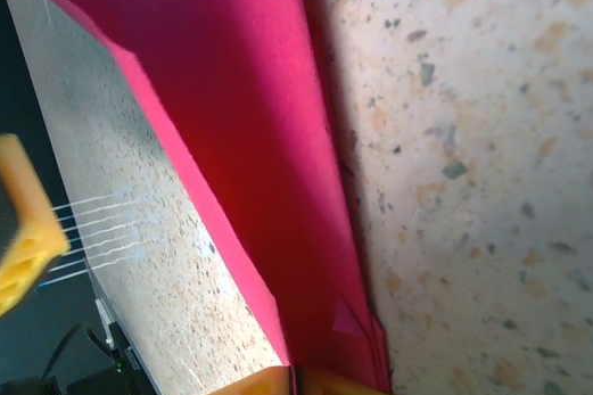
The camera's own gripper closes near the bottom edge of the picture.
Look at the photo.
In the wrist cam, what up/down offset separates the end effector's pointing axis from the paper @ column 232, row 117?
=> 5.4 cm up
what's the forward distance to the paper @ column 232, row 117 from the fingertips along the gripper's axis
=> approx. 1.2 cm
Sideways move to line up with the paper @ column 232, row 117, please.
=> 1.2 cm left
